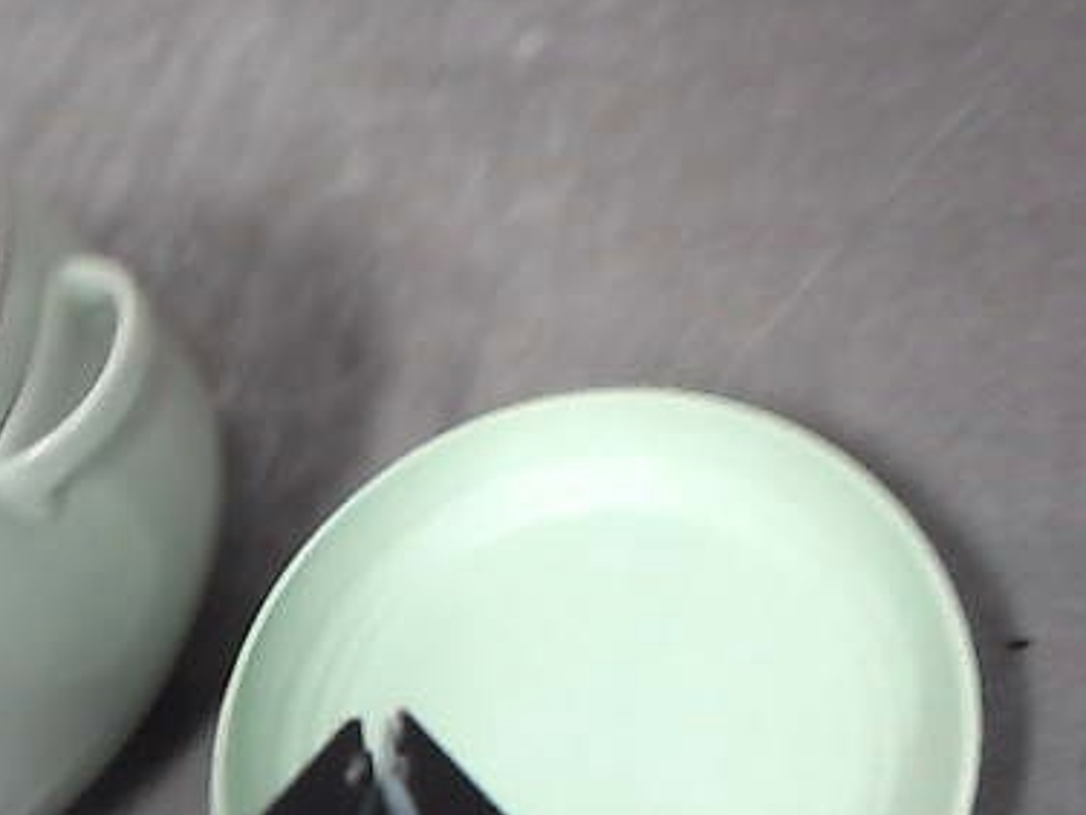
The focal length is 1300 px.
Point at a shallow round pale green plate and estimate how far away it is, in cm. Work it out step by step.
Pixel: (677, 631)
Opposite edges: (289, 569), (975, 774)
Size in pixels = sqrt((975 - 289)**2 + (774 - 569)**2) = 716 px
True size ~ 19.5 cm
Depth = focal length * true size / size in pixels = 1300 * 19.5 / 716 = 35.4 cm
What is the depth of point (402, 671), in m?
0.384
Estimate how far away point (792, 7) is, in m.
0.465
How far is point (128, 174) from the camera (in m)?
0.587
